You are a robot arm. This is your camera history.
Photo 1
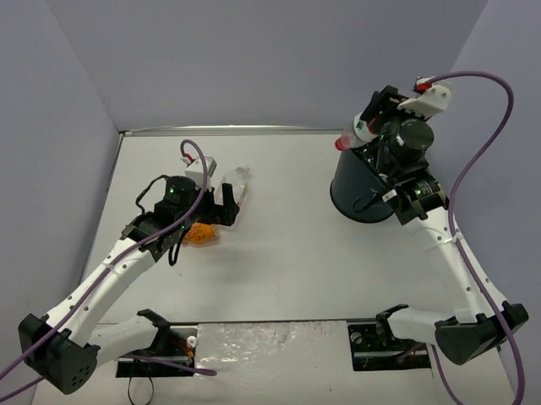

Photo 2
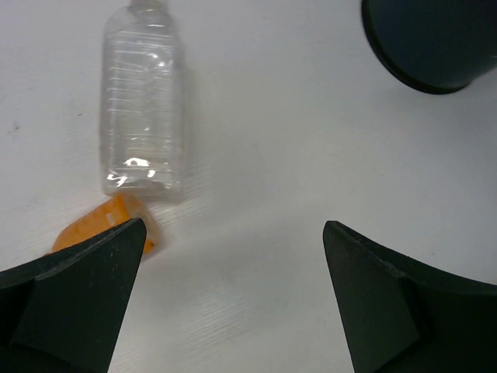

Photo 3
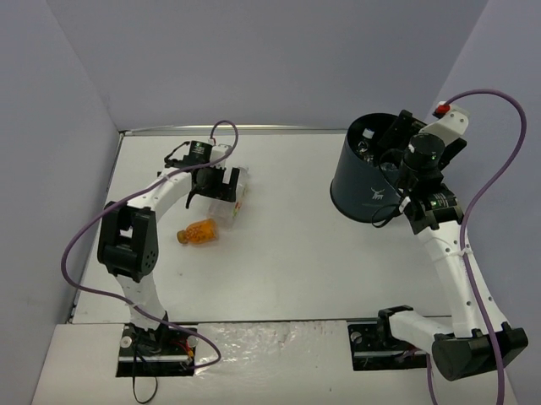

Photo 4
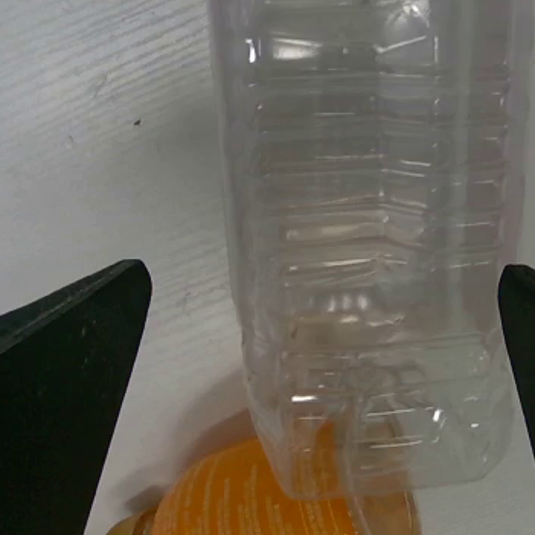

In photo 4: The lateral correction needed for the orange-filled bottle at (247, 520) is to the left.
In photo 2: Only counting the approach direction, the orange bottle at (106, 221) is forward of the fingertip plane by 6 cm.
